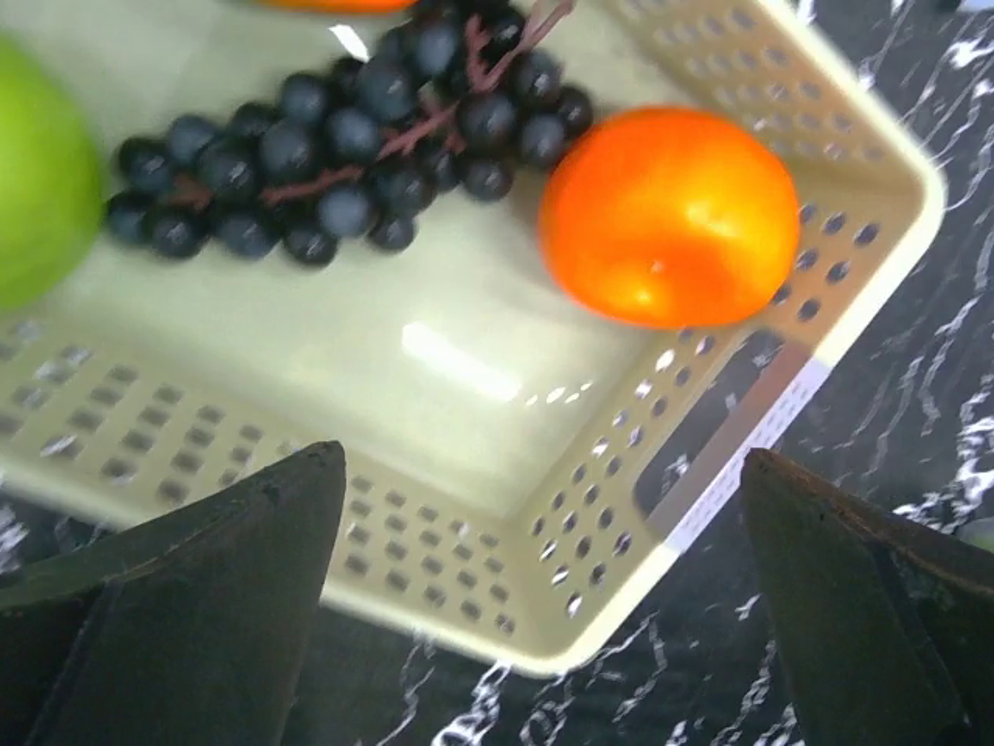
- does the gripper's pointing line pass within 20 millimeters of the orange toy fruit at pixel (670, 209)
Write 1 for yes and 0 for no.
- 0
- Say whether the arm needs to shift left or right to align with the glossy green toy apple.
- left
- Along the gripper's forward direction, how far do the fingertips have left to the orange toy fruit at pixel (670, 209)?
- about 79 millimeters
